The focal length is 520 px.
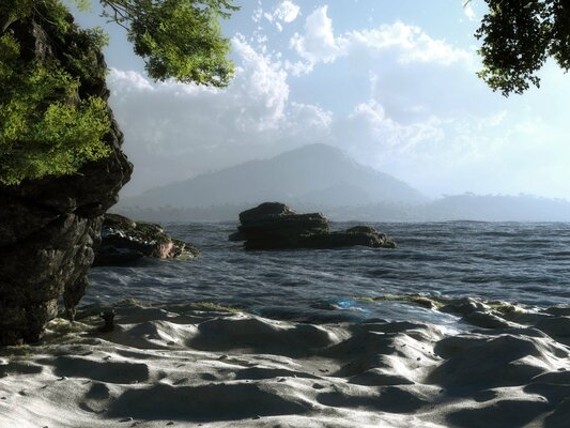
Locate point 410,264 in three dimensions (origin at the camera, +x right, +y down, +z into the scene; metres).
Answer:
(7.80, 3.17, 32.13)

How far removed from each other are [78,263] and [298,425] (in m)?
8.01

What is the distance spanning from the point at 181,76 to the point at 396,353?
707 cm

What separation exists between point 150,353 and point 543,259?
104 feet

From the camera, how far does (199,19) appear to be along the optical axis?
9926 millimetres

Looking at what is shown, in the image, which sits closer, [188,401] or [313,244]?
[188,401]

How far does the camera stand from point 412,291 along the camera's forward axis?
2162cm

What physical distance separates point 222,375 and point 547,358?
19.0 feet

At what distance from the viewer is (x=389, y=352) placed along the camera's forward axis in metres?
9.95

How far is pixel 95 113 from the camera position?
8.48 m

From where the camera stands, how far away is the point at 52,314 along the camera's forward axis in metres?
11.7

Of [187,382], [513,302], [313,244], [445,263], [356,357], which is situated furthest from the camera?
[313,244]

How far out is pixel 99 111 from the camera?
28.1 ft

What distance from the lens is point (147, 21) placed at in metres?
10.1

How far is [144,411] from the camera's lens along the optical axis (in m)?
7.09

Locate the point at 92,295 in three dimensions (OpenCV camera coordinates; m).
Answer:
(-6.89, 2.93, 18.66)

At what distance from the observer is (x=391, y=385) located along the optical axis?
801 cm

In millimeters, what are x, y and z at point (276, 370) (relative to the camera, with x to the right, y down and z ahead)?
(-143, 2637, 8714)

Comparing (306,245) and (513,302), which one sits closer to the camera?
(513,302)

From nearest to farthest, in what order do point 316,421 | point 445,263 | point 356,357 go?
point 316,421 → point 356,357 → point 445,263

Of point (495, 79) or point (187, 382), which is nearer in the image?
point (187, 382)

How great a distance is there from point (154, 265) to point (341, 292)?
12102 mm

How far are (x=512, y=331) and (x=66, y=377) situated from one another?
9566 millimetres
